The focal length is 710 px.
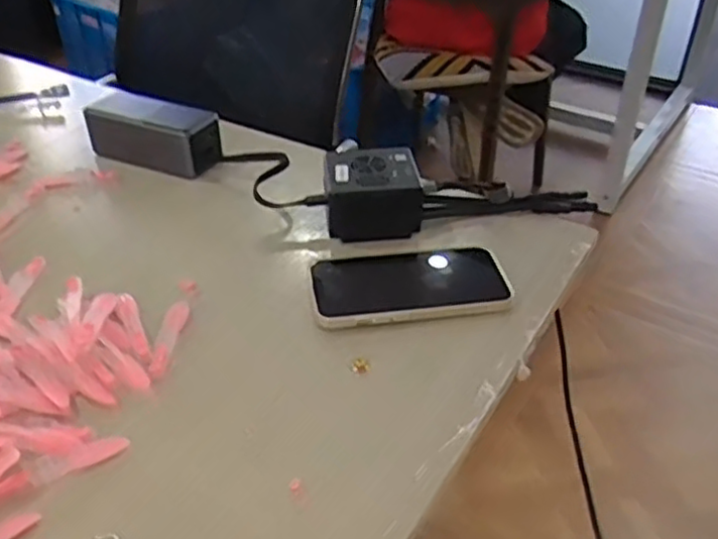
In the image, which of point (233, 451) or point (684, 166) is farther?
point (684, 166)

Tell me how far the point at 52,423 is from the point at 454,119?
5.489 ft

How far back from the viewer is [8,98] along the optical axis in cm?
78.2

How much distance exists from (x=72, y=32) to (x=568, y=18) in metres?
1.487

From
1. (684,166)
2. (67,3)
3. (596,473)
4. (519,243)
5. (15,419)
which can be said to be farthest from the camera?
(684,166)

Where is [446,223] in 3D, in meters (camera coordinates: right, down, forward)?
(0.073, -0.039, 0.594)

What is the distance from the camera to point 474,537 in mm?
1237

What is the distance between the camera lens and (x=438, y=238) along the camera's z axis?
0.571m

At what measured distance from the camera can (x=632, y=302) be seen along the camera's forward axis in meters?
1.684

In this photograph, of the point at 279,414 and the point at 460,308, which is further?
the point at 460,308

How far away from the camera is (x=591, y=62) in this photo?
91.20 inches

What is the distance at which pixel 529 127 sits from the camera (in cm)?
183.5

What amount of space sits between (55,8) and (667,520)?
214.8 centimetres

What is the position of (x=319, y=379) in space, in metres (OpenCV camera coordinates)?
(-0.026, 0.072, 0.465)

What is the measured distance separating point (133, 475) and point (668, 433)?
1224 millimetres

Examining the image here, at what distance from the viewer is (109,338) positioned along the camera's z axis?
479 millimetres

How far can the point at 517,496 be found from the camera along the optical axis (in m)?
1.238

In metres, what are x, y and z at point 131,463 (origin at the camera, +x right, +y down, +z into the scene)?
(-0.133, 0.114, 0.413)

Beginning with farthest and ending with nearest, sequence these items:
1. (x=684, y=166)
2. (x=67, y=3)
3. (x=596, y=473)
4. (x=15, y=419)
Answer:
(x=684, y=166), (x=67, y=3), (x=596, y=473), (x=15, y=419)

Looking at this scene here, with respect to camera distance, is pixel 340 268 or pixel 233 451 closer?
pixel 233 451

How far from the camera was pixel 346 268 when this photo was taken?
538 millimetres

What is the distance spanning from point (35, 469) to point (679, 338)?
4.964 ft

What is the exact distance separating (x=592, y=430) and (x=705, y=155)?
167.2cm
